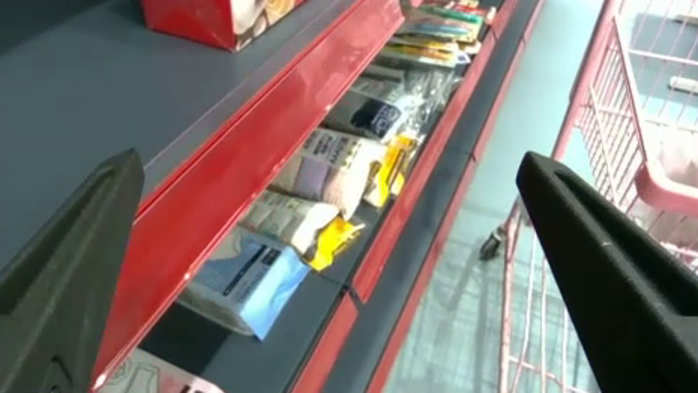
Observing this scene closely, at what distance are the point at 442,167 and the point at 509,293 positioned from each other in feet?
1.39

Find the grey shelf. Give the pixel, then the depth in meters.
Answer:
(42,135), 0.219 meters

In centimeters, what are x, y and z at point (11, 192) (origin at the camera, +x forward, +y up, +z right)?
(19.2, 0.1, -14.0)

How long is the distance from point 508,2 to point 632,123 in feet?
2.86

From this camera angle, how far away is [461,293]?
1.31 metres

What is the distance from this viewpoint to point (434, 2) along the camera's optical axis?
4.237 ft

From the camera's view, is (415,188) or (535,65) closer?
(415,188)

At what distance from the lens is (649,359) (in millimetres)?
88

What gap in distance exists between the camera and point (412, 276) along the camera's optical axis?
3.840 ft

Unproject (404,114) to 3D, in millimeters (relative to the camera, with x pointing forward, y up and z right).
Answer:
(801, 129, 85)

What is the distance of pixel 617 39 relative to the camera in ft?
2.40

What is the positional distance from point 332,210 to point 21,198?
0.55m

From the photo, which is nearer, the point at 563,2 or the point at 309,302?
the point at 309,302

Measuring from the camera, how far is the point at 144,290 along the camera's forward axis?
0.607ft

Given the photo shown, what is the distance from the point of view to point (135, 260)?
0.595 feet

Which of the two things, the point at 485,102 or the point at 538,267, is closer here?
the point at 538,267

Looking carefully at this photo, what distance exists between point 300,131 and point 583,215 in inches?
7.16

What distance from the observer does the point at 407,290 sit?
1144 mm
